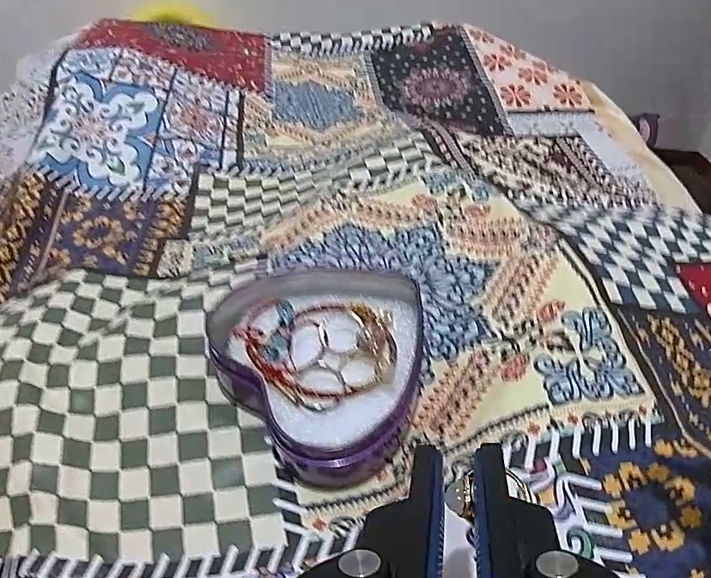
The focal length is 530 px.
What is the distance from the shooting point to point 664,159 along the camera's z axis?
6.166ft

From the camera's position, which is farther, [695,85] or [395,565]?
[695,85]

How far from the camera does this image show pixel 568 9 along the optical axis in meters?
1.369

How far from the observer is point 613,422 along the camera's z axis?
0.638ft

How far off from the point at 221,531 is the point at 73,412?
9.6cm

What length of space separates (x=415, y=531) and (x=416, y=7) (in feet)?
4.777

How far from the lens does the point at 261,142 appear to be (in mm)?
508

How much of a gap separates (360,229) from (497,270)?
9.3 centimetres

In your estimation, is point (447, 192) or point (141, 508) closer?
point (141, 508)

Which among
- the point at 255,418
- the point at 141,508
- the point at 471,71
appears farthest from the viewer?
the point at 471,71

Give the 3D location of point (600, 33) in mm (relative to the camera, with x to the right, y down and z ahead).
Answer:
(750, -857, 1439)

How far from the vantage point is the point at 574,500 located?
165 millimetres

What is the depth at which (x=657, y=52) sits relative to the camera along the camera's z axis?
4.998 ft

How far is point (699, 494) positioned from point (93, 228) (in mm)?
421

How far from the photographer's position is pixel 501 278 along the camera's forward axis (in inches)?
10.75

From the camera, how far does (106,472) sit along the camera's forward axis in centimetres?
20.9

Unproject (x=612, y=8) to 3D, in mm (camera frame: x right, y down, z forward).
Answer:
(772, -932, 1378)

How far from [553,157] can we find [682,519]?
471 millimetres

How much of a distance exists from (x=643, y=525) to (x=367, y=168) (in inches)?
12.41

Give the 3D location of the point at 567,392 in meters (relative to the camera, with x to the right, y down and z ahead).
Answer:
(0.086, 0.043, 0.202)

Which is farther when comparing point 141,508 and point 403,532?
point 141,508

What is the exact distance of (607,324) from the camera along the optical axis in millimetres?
233

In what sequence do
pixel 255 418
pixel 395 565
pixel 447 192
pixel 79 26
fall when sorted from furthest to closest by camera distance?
pixel 79 26 > pixel 447 192 > pixel 255 418 > pixel 395 565
